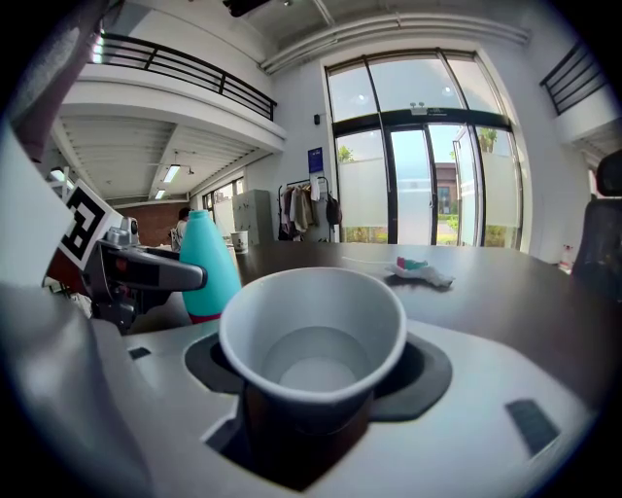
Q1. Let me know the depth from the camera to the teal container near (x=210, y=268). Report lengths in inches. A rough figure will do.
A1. 6 inches.

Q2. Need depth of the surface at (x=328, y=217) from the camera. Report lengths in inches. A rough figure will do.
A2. About 88 inches.

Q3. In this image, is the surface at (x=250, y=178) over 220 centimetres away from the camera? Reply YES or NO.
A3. YES

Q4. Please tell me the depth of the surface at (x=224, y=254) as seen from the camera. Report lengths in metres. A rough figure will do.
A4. It's 0.16 metres away.

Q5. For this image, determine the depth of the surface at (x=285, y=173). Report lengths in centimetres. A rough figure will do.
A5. I'd estimate 287 centimetres.

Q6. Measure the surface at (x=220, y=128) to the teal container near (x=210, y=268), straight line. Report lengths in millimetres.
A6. That's roughly 2667 millimetres.

